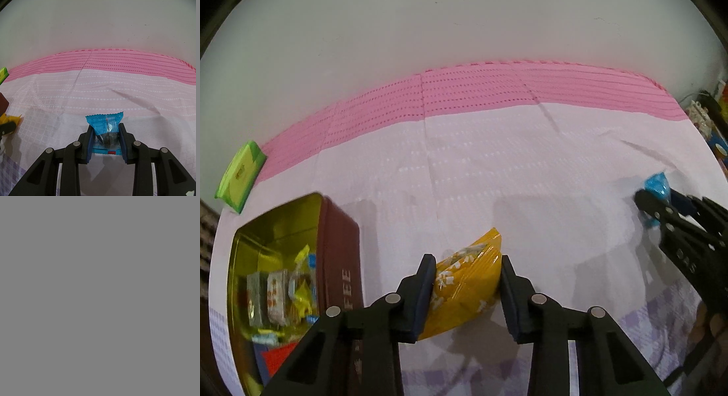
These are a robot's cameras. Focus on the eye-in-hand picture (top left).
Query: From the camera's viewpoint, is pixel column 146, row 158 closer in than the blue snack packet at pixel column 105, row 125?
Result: Yes.
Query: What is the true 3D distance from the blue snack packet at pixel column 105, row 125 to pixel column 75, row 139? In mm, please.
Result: 50 mm.
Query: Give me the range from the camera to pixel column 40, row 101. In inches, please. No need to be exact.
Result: 7 in.
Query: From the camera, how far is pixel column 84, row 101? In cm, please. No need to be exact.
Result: 16 cm.
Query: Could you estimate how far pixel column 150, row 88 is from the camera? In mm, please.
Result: 172 mm.
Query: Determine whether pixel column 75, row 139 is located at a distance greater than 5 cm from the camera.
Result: Yes.
